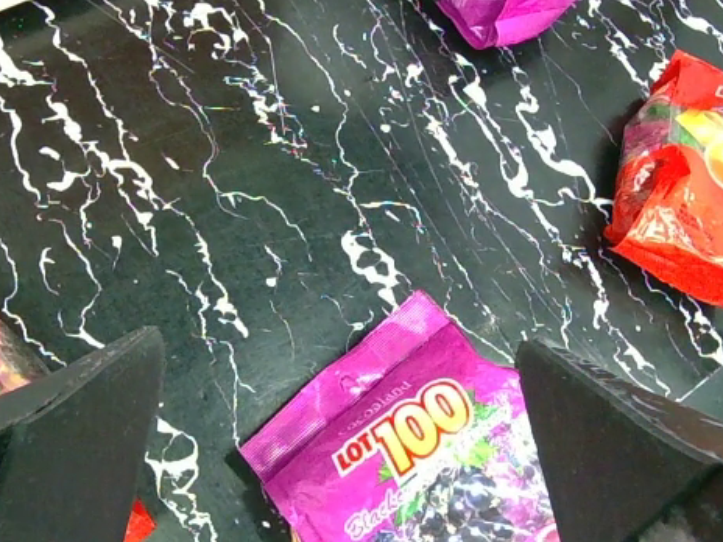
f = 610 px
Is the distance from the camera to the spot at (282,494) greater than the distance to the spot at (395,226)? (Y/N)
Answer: N.
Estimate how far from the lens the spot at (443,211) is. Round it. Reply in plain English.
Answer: The spot at (443,211) has a depth from the camera of 40 cm.
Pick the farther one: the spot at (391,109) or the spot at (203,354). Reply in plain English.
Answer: Of the spot at (391,109) and the spot at (203,354), the one sitting further away is the spot at (391,109).
